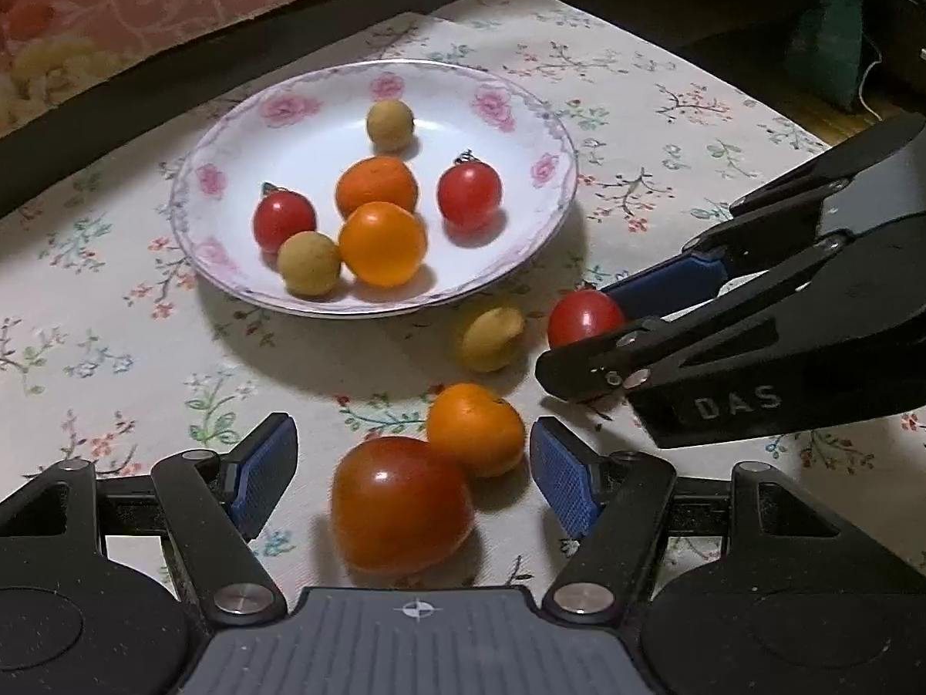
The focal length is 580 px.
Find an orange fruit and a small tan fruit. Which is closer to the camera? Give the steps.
Orange fruit: pixel (476, 426), depth ≈ 16.7 cm
Small tan fruit: pixel (309, 258), depth ≈ 21.3 cm
Depths: 16.7 < 21.3
Closer to the camera: orange fruit
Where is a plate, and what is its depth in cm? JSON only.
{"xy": [296, 133], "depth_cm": 29.2}
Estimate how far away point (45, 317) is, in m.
0.23
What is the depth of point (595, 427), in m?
0.19
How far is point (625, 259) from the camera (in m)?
0.24
